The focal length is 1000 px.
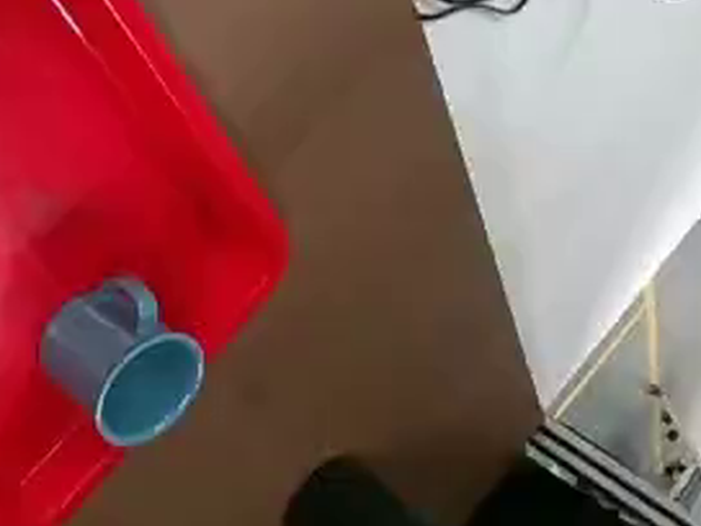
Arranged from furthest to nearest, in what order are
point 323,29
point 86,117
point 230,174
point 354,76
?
point 354,76
point 323,29
point 230,174
point 86,117

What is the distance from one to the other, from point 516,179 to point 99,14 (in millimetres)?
527

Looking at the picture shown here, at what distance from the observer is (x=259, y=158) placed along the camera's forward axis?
2.207 feet

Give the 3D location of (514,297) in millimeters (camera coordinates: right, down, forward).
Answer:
(178, 38, 1075)

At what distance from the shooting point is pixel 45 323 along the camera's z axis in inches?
23.72

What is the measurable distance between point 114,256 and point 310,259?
0.185 meters

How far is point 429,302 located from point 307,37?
1.149 feet

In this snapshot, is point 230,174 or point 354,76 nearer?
point 230,174

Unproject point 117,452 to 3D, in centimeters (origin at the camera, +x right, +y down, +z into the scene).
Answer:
(-15.1, 12.5, 66.0)

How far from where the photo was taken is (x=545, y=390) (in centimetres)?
128.9

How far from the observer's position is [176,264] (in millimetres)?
658

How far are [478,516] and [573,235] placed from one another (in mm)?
405

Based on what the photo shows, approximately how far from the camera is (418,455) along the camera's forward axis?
42.52 inches

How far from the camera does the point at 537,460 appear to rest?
4.269 ft

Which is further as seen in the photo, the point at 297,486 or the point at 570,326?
the point at 570,326

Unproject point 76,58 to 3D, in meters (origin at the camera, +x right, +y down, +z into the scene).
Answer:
(-0.139, -0.103, 0.535)

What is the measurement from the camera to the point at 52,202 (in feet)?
1.860

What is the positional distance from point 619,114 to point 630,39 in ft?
0.298

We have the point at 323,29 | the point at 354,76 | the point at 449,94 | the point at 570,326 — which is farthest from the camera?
the point at 570,326

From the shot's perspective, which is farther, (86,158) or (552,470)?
(552,470)

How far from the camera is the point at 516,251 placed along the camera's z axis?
3.366ft

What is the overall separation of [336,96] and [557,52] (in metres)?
0.289

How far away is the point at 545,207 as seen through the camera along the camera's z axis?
102.8cm
